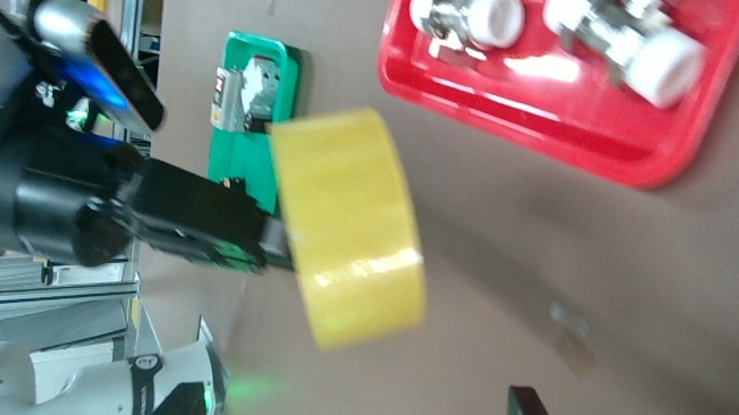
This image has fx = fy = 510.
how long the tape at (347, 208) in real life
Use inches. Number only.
4.3

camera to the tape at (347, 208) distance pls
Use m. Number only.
0.226

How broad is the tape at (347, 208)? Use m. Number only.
0.056

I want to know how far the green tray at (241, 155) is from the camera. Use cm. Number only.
89.6

